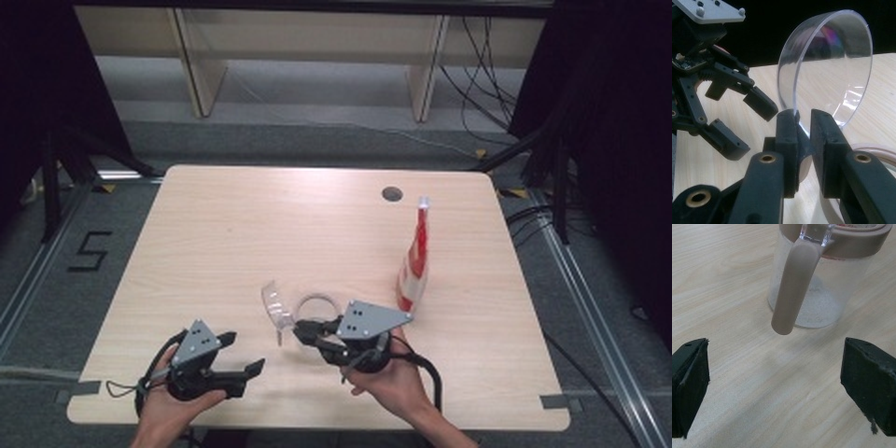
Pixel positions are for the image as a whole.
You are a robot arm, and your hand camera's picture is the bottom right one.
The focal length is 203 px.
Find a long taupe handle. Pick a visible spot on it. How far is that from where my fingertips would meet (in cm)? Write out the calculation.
Where the fingertips would meet: at (777, 349), depth ~ 11.4 cm
Long taupe handle: at (795, 280), depth ~ 12.2 cm
Forward = object depth - fingertip depth = 12.2 - 11.4 = 0.8 cm
Right of the fingertips ~ 1.2 cm
Down from the fingertips ~ -4.1 cm
Straight-line distance = sqrt(forward**2 + right**2 + down**2) = sqrt(0.8**2 + 1.2**2 + (-4.1)**2) = 4.3 cm
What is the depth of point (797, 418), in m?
0.144
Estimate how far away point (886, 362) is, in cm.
6.5
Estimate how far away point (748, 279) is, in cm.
23.5
